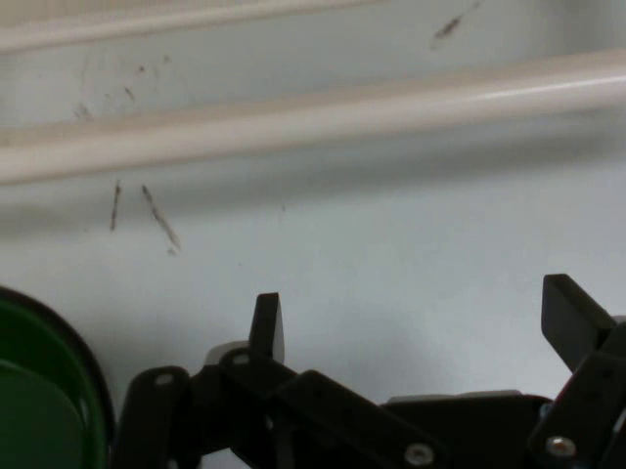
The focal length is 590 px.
[request] How far away does the spot at (389, 49) sit from the point where this was shot?
[reply] It's about 32.9 cm away.
[request] Is the spot at (440, 339) or is the spot at (192, 137) the farther one from the camera?
[reply] The spot at (440, 339), by depth.
[request] Does the spot at (142, 409) appear deeper in the image than the spot at (388, 180)?
[reply] No.
[request] I need the actual distance from the spot at (92, 311) to the spot at (388, 180), not the on-screen one.
[reply] They're about 16.3 cm apart.
